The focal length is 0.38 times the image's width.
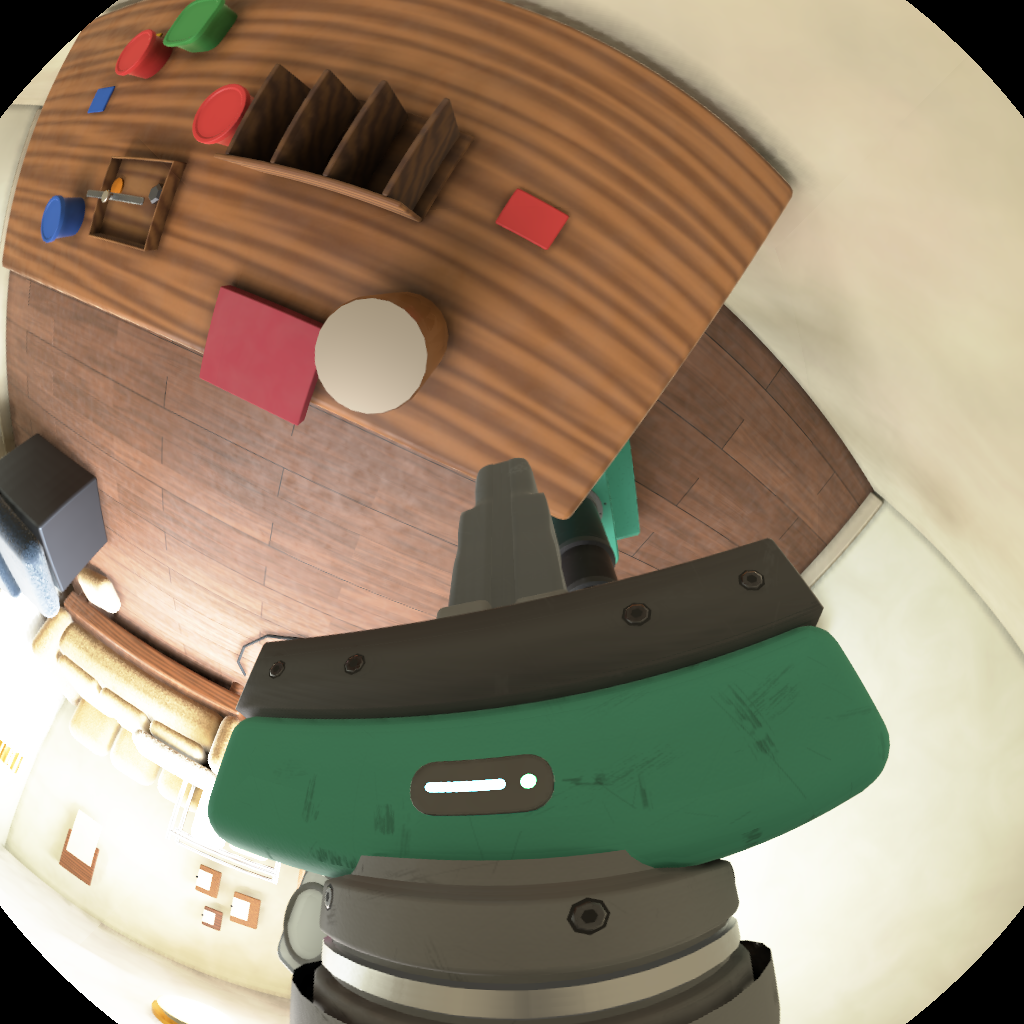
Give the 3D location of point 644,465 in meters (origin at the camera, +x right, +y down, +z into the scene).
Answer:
(0.463, -0.163, 1.302)

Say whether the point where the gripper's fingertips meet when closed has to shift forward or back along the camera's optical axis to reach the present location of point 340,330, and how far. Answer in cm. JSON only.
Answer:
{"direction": "forward", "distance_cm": 11.0}

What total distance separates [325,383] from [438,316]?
129 millimetres

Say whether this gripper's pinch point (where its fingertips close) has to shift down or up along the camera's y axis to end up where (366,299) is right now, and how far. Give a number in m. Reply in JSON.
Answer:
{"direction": "up", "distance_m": 0.150}

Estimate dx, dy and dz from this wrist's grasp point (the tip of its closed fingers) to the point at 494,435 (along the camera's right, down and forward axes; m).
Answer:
(-0.019, -0.076, 0.287)

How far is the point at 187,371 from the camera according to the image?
1.02m

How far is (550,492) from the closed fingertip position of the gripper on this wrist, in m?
0.33

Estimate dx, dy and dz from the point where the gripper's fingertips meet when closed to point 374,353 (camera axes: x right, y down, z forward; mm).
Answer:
(-106, -113, 123)

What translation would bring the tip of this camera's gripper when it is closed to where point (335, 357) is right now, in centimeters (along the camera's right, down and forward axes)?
(-14.0, -11.3, 12.2)

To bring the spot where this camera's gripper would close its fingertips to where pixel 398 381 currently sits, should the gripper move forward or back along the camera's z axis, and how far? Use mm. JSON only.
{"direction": "forward", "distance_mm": 137}

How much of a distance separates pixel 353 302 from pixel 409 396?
90mm

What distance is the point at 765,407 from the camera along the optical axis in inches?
46.26

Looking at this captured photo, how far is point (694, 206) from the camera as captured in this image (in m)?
0.29

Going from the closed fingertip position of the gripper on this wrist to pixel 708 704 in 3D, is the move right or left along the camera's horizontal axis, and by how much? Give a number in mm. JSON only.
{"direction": "right", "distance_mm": 27}

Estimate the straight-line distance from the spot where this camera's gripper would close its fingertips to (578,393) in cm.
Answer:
29.7

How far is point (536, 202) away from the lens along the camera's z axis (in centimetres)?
29.5

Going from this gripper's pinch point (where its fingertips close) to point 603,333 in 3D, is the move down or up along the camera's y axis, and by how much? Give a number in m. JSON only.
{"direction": "up", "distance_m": 0.178}

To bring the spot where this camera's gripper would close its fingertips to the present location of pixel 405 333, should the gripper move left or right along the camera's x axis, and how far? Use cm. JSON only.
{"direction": "left", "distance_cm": 8.0}

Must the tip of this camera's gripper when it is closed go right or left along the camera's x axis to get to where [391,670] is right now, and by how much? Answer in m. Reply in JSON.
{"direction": "left", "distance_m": 0.019}

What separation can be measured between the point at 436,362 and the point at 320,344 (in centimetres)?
10.7
